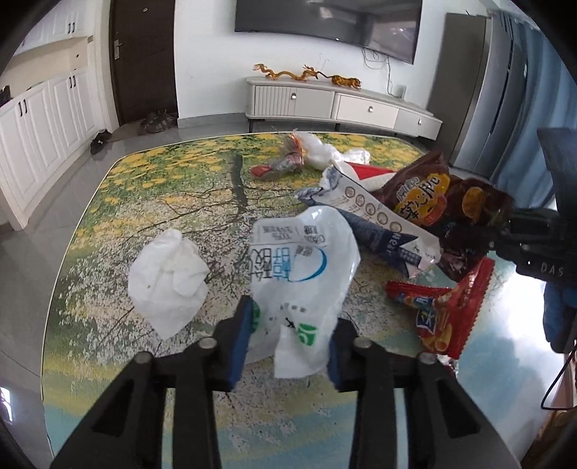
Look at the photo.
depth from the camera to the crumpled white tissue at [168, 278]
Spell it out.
one hundred twenty-five millimetres
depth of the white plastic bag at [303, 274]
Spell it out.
one hundred six millimetres
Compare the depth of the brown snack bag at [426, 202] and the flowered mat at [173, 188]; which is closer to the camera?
the brown snack bag
